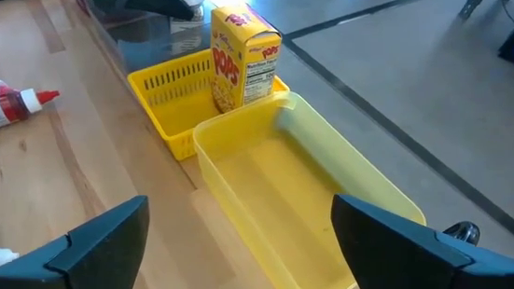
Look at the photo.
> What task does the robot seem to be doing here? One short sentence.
It seems to be moving items into or out of the yellow containers on the table.
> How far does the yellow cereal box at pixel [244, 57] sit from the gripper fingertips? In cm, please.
20.6 centimetres
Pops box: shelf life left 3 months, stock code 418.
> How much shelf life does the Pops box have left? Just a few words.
3 months
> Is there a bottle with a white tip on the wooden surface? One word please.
Yes
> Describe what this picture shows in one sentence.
A gripper's two dark fingers are over a wooden table with a pale yellow tray, a yellow basket holding a Pops box, and a red bottle with a white tip off to the left.
